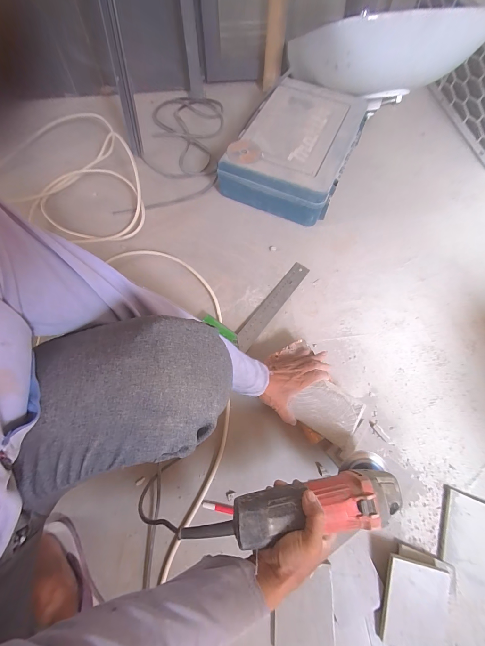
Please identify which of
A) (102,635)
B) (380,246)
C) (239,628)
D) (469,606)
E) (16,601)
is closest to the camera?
(102,635)

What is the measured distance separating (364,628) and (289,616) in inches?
4.69

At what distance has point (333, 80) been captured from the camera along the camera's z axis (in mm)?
771

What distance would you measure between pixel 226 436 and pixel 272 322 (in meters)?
0.272

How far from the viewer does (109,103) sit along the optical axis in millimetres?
846

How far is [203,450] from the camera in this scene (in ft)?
1.729

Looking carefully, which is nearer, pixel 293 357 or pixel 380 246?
pixel 293 357

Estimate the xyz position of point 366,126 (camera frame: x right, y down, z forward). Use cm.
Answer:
(43.1, -67.9, 92.7)

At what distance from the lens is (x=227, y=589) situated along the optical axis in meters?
0.288

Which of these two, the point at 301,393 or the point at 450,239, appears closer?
the point at 301,393

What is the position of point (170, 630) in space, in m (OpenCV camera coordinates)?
(-0.069, 0.297, 0.252)

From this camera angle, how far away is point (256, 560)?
31.8cm

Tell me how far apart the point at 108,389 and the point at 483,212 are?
108.0 centimetres

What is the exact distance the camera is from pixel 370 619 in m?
0.422

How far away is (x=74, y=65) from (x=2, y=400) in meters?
1.178

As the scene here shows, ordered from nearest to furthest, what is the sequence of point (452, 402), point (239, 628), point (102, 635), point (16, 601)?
1. point (102, 635)
2. point (239, 628)
3. point (16, 601)
4. point (452, 402)

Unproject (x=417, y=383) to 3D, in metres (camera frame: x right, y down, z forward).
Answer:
(0.386, 0.135, 0.584)

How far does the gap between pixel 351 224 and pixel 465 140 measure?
1.848 feet

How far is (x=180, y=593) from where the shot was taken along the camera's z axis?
0.282 meters

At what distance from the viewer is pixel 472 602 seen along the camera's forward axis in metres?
0.427

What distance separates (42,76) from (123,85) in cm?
45.5

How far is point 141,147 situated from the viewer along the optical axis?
0.797 metres

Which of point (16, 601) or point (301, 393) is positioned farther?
point (301, 393)
